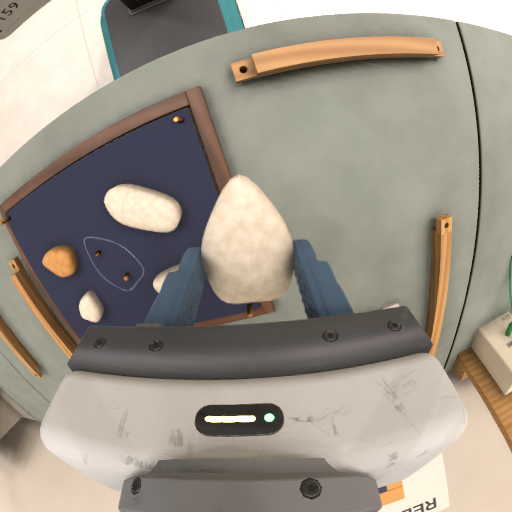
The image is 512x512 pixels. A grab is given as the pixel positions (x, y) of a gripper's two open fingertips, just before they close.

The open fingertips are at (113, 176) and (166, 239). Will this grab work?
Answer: Yes

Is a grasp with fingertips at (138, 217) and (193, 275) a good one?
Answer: No

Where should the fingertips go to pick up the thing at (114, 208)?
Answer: [[139, 234], [148, 176]]

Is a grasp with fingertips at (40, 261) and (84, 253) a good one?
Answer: Yes

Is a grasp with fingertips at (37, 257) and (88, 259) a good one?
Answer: Yes

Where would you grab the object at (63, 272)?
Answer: [[54, 238], [67, 279]]

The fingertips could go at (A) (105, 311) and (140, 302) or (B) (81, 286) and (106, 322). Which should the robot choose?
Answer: B

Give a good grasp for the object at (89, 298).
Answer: [[76, 297], [110, 311]]

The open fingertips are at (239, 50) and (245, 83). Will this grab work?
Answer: No

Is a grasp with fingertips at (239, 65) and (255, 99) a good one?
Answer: No

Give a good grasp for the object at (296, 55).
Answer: [[335, 32], [348, 72]]

